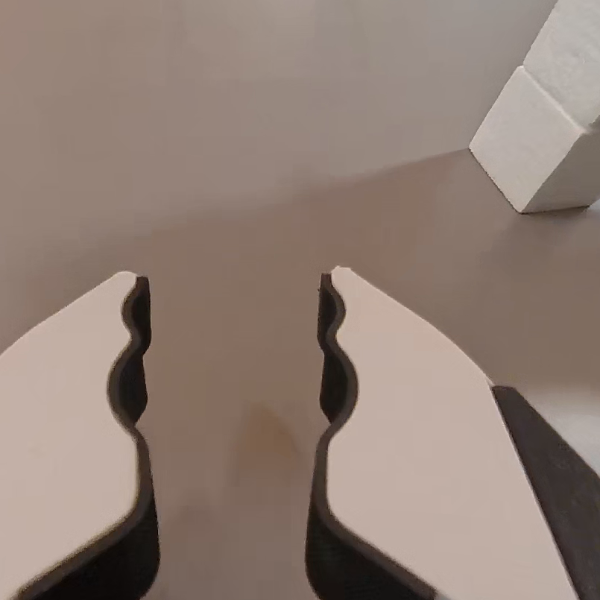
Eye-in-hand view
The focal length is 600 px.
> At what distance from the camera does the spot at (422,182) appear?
29.7 cm
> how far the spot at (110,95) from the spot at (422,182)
15.3 cm
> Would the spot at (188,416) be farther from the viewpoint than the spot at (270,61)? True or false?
False
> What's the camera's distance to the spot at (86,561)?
6.4 cm
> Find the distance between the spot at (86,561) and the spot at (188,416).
12.6 cm
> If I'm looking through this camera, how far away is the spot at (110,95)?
27.4 cm
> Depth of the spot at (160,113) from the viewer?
27.6 cm
